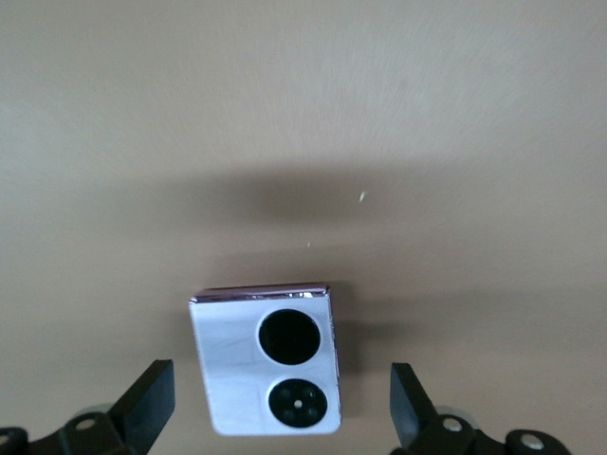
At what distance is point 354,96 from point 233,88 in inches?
2.32

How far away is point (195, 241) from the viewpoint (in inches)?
7.88

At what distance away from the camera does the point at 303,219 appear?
192mm

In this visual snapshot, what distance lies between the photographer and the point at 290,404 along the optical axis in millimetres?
198

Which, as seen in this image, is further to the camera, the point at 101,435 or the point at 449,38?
the point at 449,38

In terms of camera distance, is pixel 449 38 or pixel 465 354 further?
pixel 465 354

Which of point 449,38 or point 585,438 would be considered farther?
point 585,438

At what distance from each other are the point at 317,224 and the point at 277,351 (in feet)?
0.229

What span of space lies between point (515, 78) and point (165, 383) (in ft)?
0.659

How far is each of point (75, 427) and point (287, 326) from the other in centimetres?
10.3

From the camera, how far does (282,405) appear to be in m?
0.199

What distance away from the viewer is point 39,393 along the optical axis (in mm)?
233

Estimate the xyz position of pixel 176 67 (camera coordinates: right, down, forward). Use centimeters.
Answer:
(-6.4, -8.1, 18.0)

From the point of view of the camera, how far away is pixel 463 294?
0.192 metres

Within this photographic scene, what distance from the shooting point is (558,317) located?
190mm

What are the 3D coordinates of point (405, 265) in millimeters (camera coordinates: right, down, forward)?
(52, 18, 192)

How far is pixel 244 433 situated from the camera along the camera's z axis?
0.684 feet
